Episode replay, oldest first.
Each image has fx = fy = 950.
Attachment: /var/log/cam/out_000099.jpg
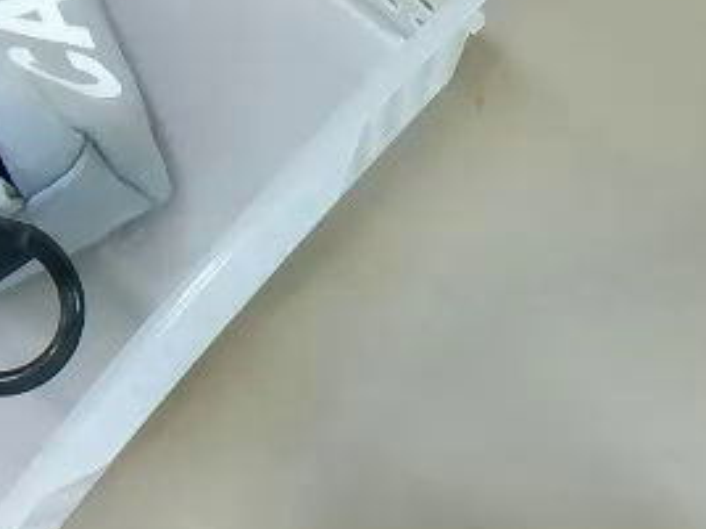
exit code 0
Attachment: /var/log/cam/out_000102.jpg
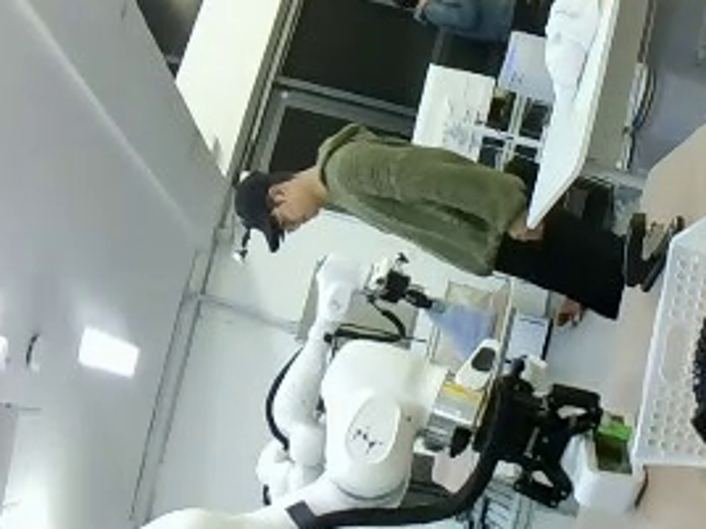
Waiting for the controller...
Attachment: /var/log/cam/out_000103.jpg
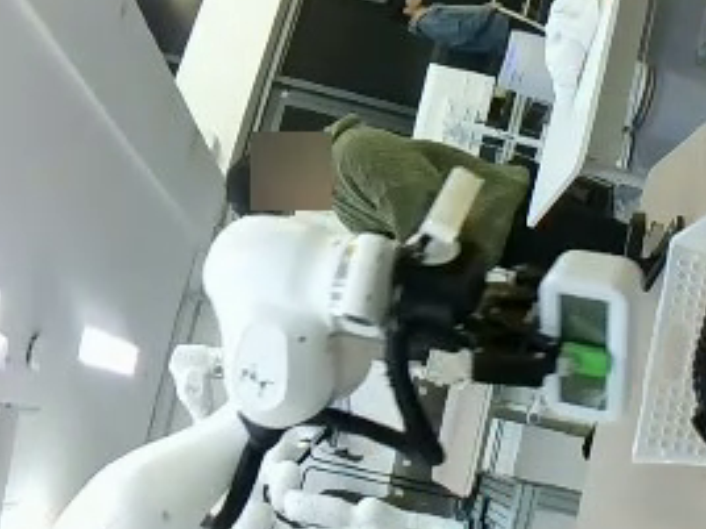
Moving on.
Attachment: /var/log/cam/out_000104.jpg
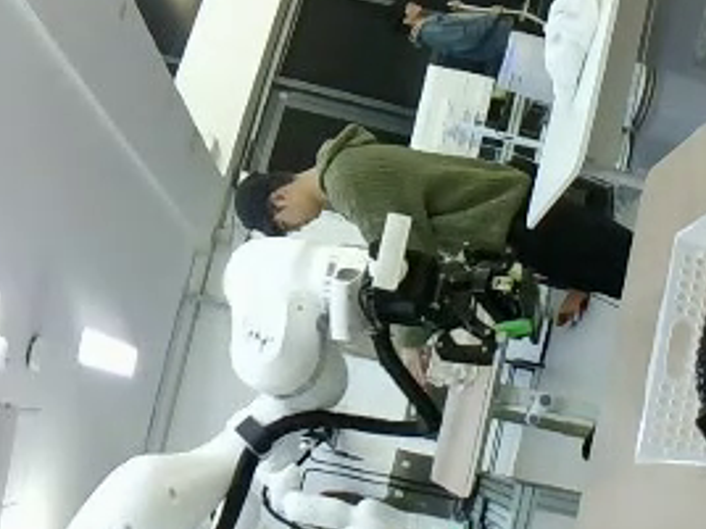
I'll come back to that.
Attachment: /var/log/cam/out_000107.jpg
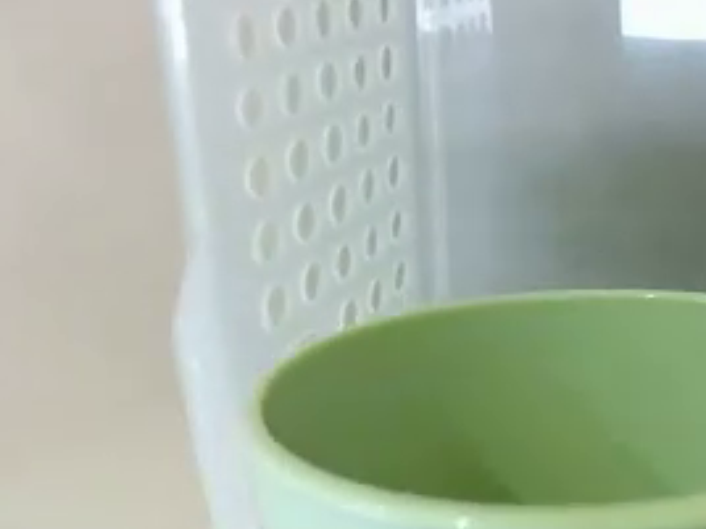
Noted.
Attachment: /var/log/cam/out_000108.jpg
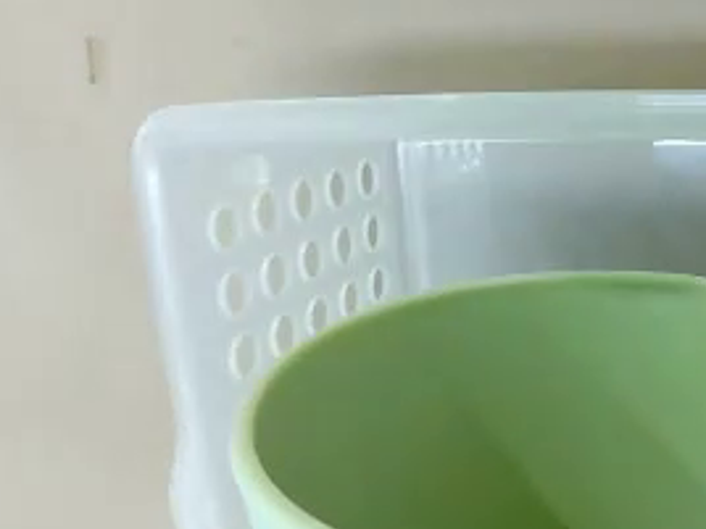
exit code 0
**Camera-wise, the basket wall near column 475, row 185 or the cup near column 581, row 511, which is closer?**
The cup.

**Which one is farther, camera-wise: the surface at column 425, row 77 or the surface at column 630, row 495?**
The surface at column 425, row 77.

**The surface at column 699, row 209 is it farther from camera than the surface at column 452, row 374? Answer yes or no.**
Yes.

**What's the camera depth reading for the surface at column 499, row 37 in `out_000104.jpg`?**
512.4 centimetres.

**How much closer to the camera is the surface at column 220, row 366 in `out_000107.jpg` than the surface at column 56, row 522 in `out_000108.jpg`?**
15.5 centimetres.

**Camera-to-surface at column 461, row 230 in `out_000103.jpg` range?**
73.1 centimetres.

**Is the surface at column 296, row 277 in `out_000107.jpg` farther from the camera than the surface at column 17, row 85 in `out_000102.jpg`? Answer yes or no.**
No.

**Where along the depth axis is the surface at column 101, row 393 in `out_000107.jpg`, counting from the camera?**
29.8 centimetres.

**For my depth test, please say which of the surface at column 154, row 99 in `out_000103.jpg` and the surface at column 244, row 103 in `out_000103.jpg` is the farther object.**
The surface at column 244, row 103 in `out_000103.jpg`.

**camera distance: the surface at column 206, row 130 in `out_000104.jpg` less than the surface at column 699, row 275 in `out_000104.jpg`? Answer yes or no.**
No.

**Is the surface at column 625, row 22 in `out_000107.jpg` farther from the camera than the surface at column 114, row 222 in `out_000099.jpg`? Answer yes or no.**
No.

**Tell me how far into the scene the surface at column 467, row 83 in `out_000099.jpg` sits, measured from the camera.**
27.4 centimetres.

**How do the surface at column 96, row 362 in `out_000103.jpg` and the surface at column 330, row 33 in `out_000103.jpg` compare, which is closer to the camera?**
The surface at column 96, row 362 in `out_000103.jpg`.

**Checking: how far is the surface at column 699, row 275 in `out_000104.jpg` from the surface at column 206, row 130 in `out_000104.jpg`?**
531.7 centimetres.

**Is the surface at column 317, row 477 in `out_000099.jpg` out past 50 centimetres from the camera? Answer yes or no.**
No.

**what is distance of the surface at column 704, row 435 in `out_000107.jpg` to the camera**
12.2 centimetres.

